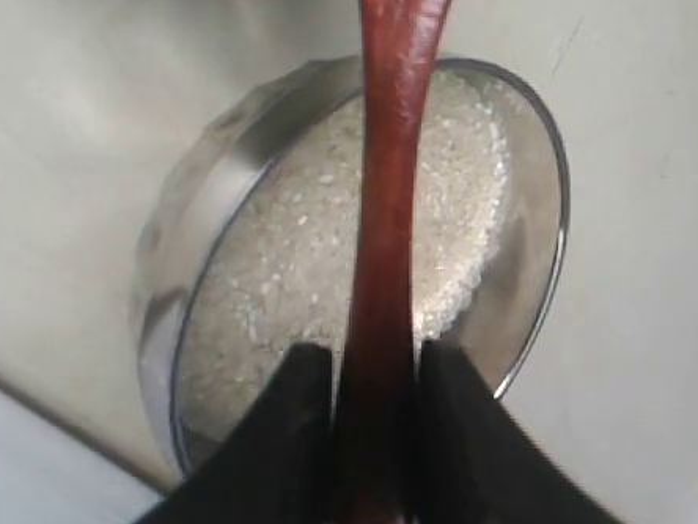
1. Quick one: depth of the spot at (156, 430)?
Looks like 0.186 meters.
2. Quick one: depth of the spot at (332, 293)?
Looks like 0.230 meters.
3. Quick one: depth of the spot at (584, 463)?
Looks like 0.481 meters.
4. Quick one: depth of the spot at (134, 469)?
Looks like 0.257 meters.
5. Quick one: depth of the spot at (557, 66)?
Looks like 0.315 meters.
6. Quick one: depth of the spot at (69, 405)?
Looks like 0.235 meters.
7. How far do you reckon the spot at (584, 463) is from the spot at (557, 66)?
Roughly 0.268 meters.
